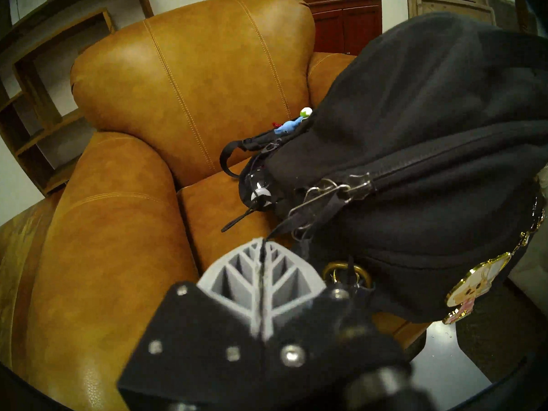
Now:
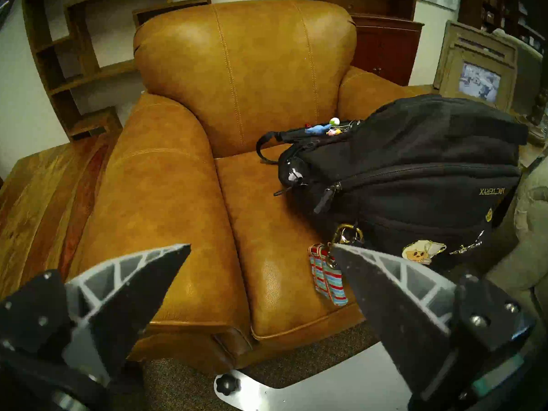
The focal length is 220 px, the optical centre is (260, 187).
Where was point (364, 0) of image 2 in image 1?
out of view
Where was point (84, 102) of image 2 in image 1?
[53, 155]
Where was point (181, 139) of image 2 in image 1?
[124, 178]
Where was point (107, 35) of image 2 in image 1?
[61, 83]
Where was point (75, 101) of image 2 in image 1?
[45, 156]
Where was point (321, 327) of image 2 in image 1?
hidden
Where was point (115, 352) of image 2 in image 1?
on the gripper
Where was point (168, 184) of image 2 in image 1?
[97, 244]
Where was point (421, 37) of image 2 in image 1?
[383, 11]
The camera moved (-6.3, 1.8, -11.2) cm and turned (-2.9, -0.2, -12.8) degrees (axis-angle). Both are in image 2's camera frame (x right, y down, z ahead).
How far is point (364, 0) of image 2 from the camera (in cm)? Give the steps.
In image 1: out of view, so can't triangulate
Depth by eye ~ 156.5 cm
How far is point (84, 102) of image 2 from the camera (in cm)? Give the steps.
In image 1: (53, 155)
Lens distortion: too large to triangulate
Depth by eye ~ 142.0 cm
